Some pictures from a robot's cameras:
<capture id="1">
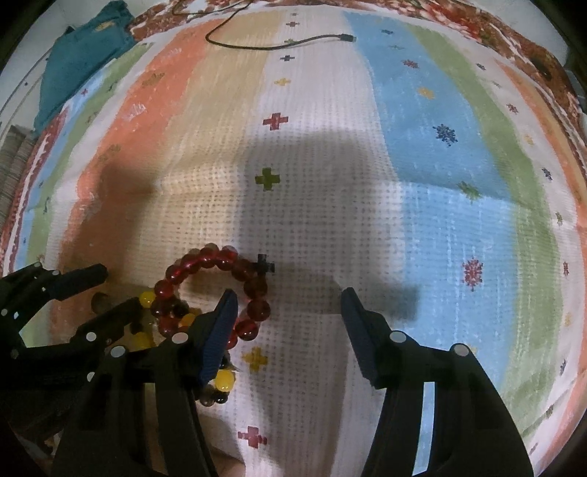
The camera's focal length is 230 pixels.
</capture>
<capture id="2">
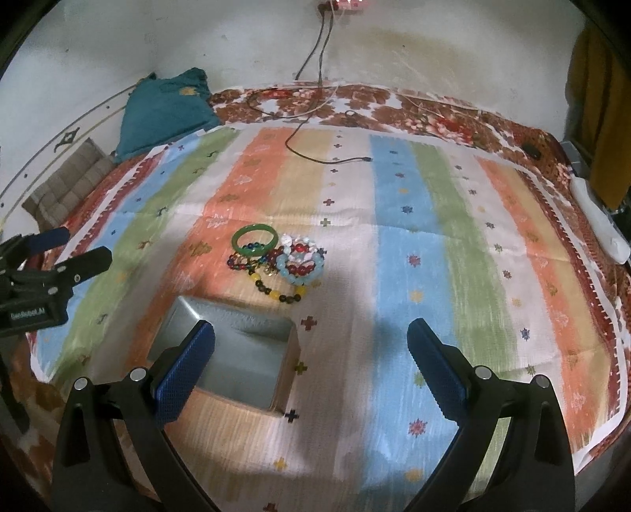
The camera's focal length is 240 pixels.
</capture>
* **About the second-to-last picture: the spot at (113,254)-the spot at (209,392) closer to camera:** spot at (209,392)
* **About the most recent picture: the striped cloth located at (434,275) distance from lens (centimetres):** 32.3
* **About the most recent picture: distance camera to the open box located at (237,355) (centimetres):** 25.6
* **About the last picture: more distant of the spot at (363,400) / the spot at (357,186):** spot at (357,186)
